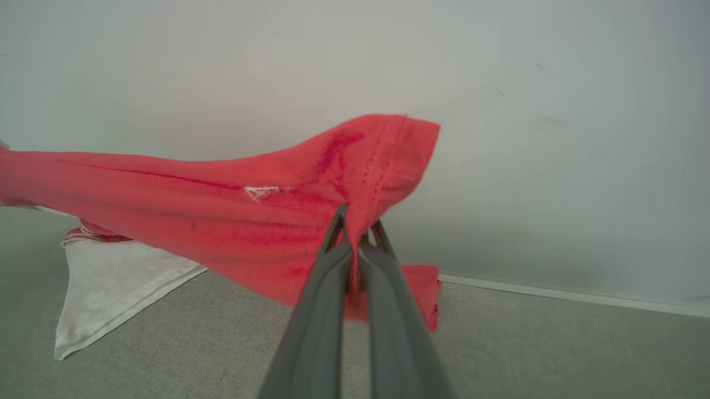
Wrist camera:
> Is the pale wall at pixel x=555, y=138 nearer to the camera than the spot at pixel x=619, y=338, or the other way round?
The spot at pixel x=619, y=338 is nearer the lens.
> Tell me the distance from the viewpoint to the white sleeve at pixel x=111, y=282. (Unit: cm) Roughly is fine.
26 cm or so.
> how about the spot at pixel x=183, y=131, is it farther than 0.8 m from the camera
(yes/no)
no
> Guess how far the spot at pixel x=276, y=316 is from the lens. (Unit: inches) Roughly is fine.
Estimated at 9 in.
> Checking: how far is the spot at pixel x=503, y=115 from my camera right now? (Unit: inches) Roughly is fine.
Roughly 10 in.
